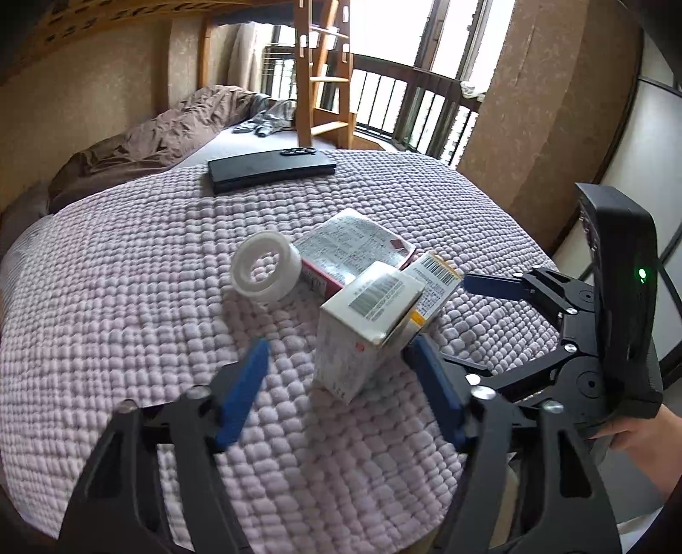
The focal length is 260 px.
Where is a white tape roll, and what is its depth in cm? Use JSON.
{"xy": [280, 281], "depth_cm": 16.4}
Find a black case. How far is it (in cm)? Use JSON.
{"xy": [249, 170], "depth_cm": 27.0}
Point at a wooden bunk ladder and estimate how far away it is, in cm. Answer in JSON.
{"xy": [309, 72], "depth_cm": 85.3}
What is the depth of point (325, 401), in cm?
14.1
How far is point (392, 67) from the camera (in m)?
1.45
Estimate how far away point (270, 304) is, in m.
0.18
